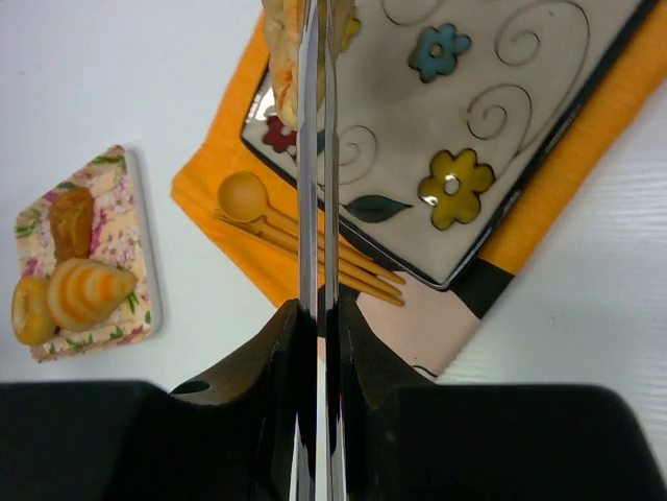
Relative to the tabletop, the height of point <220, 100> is 0 millimetres.
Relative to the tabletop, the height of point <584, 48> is 16 millimetres.
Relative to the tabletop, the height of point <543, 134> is 17 millimetres.
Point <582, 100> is 18 millimetres above the tabletop.
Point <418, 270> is 18 millimetres above the tabletop.
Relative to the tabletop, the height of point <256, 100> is 18 millimetres.
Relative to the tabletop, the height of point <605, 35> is 17 millimetres.
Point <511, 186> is 18 millimetres above the tabletop.
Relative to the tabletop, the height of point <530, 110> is 15 millimetres.
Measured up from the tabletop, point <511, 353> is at 0 millimetres.
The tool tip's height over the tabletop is 136 millimetres.
